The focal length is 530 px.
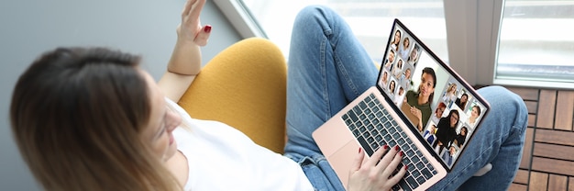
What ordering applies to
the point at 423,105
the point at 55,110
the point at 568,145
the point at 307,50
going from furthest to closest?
the point at 568,145 > the point at 307,50 > the point at 423,105 > the point at 55,110

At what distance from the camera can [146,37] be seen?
1.39 metres

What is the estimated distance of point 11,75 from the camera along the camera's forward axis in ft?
3.43

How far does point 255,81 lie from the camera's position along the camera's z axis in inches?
47.1

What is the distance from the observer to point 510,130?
1000 mm

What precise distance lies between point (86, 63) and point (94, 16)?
584 mm

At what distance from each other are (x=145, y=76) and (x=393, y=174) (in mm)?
494

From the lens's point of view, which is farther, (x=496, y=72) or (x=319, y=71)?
(x=496, y=72)

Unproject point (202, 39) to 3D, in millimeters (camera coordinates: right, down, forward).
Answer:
(-183, -122, 1133)

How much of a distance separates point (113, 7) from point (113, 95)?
663mm

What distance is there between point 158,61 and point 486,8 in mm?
863

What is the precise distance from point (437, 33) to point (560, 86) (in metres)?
0.37

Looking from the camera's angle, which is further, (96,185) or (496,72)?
(496,72)

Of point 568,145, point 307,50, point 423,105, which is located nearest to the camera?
point 423,105

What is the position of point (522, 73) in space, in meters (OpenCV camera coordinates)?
(0.69, -0.07, 1.55)

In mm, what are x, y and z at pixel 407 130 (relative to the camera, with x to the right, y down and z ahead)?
(232, 68, 1013)

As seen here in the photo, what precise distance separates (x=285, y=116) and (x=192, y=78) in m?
0.23

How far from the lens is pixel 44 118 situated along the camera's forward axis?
662mm

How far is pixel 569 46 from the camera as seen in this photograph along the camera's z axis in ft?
4.74

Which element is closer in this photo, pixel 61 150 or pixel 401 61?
pixel 61 150

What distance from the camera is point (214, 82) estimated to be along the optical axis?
119cm

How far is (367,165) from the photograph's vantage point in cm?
96

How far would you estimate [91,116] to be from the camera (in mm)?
663
